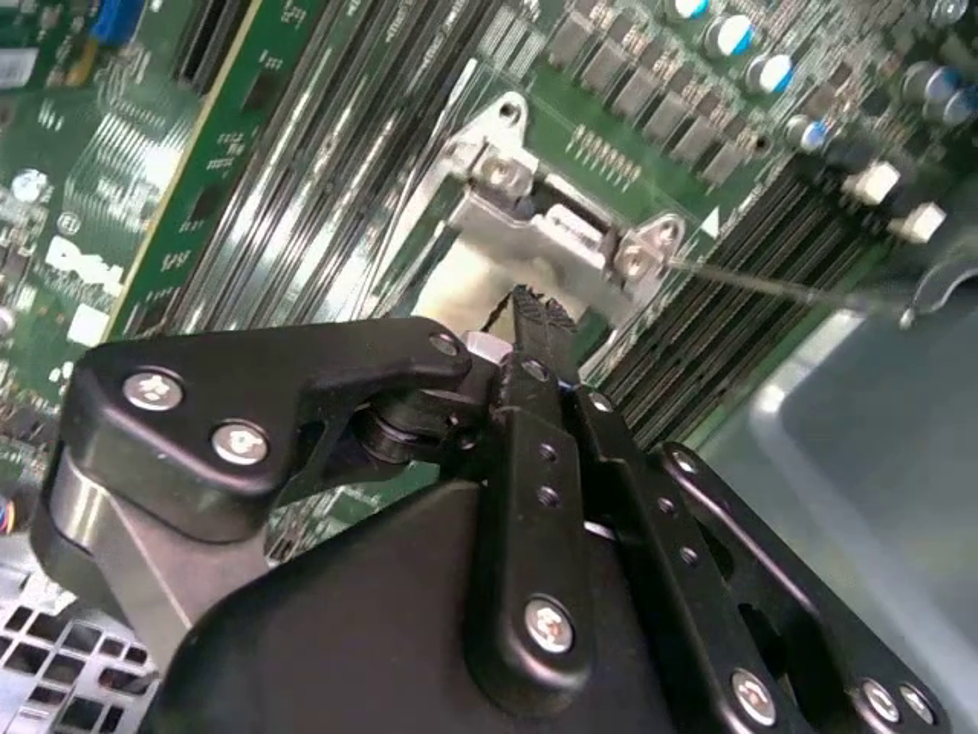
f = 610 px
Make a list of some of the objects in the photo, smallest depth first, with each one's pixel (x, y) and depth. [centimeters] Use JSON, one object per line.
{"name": "black memory slot", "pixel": [208, 35], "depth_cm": 13.3}
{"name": "silver capacitor", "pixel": [728, 35], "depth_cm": 14.2}
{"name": "silver capacitor", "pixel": [766, 74], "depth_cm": 14.6}
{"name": "white connector", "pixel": [873, 185], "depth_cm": 15.2}
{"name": "silver capacitor", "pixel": [925, 83], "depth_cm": 15.4}
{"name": "green motherboard", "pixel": [167, 165], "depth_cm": 15.5}
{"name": "silver capacitor", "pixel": [804, 133], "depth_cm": 15.5}
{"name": "silver capacitor", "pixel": [961, 107], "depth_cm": 15.6}
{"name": "white connector", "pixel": [925, 220], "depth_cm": 15.8}
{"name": "perforated metal panel", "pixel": [72, 669], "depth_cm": 22.9}

